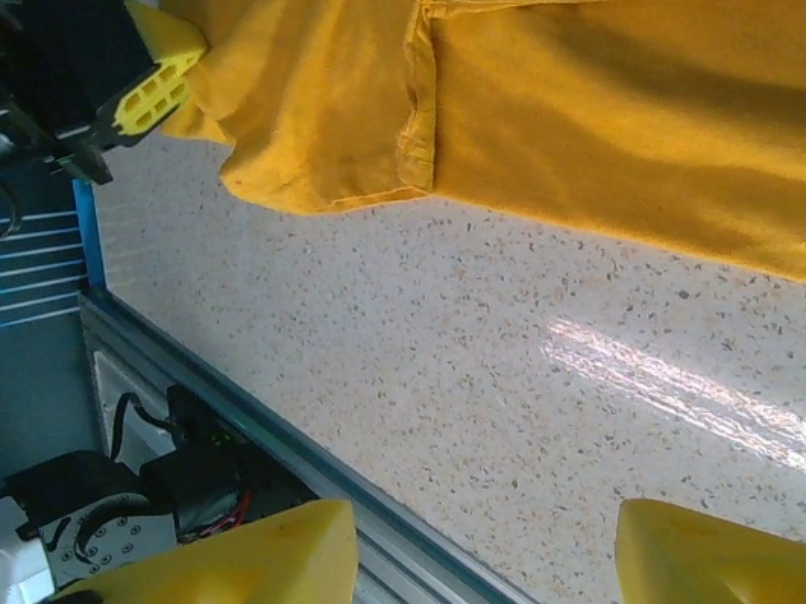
- the cloth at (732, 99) forward distance from tips along the gripper's axis: 129 millimetres
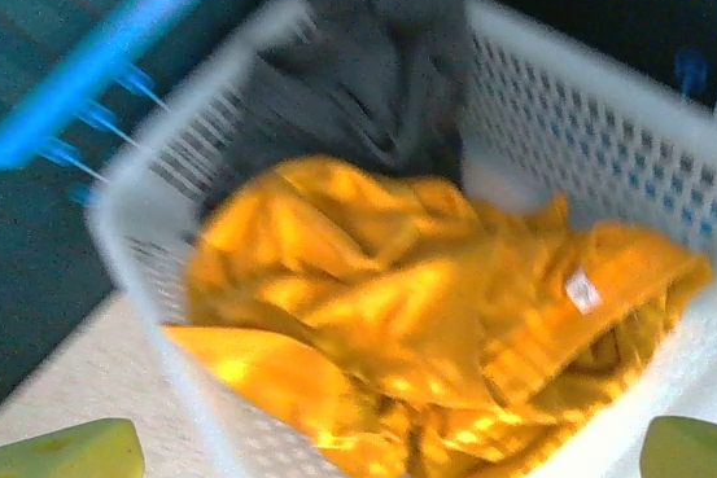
- the cloth at (396, 315) forward distance from tips along the gripper's axis: 133 millimetres
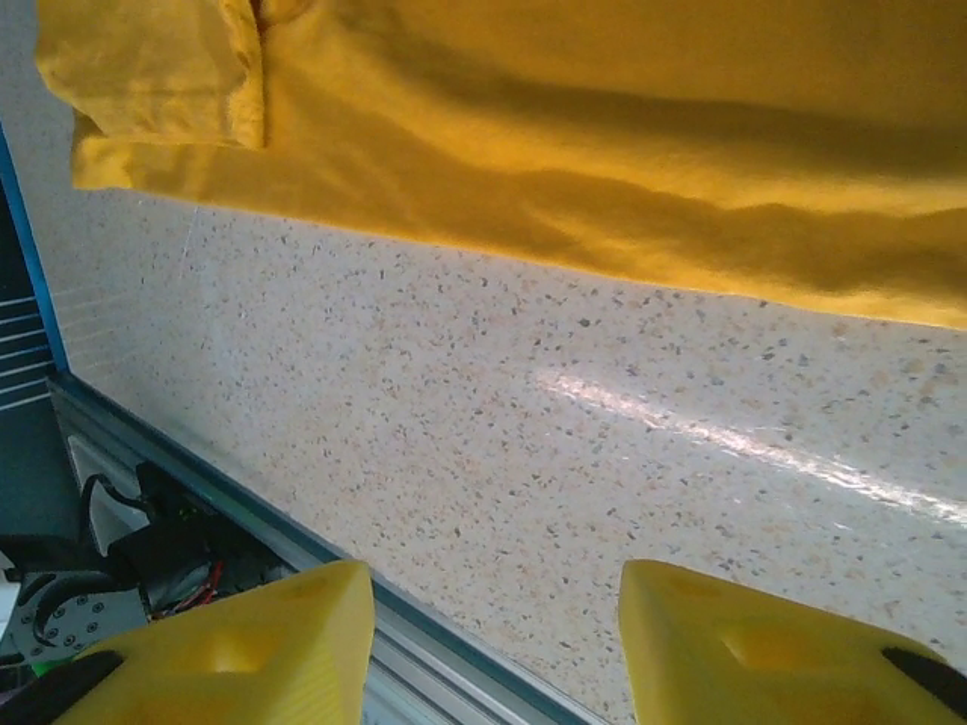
- the cloth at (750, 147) forward distance from tips along the gripper's axis: 102 millimetres
